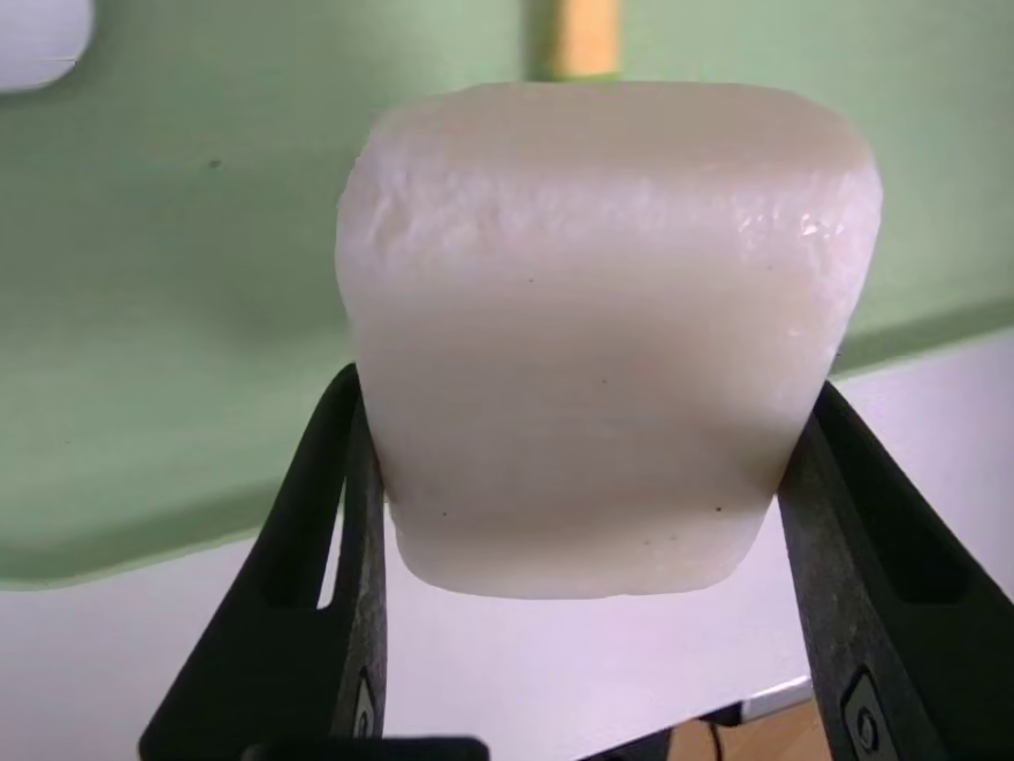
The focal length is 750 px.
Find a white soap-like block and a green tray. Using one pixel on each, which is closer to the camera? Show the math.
White soap-like block: at (603, 334), depth ≈ 8.6 cm
Green tray: at (10, 334), depth ≈ 16.3 cm
Compare the depths: 8.6 < 16.3
Closer: white soap-like block
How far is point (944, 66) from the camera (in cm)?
21.0
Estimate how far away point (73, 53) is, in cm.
12.5
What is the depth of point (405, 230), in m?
0.080
